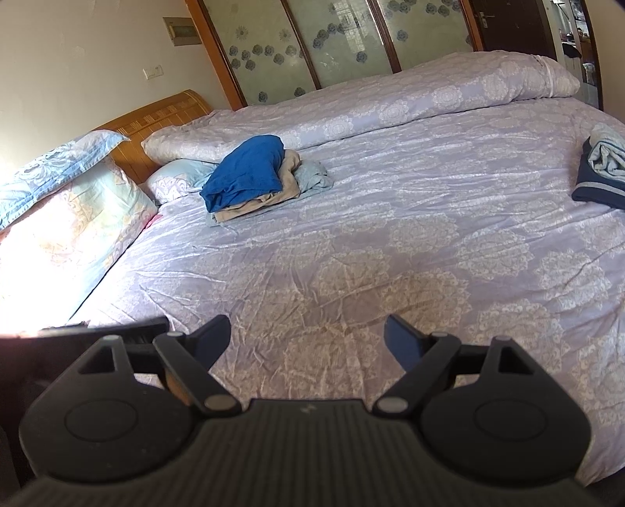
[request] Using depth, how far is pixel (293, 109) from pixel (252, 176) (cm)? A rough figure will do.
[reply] 86
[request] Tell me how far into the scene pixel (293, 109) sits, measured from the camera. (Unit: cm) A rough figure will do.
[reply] 128
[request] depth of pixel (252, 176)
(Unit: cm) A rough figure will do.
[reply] 60
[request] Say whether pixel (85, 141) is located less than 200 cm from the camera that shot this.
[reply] Yes.
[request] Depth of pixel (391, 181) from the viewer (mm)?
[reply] 551
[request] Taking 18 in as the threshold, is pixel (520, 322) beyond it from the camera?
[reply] No.
